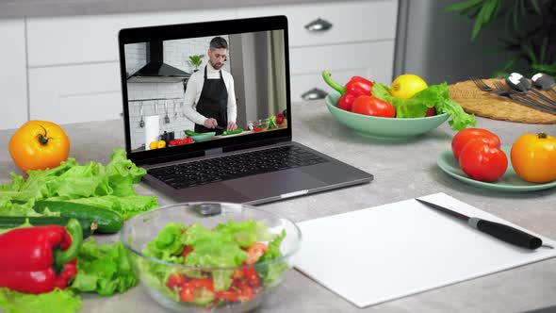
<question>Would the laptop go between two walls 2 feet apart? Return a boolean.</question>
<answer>True</answer>
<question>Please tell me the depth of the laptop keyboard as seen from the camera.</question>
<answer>Around 6.3 feet</answer>
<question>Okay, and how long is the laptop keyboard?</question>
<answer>Around 1.0 feet</answer>
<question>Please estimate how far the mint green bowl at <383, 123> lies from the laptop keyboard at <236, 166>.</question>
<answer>Around 1.0 feet</answer>
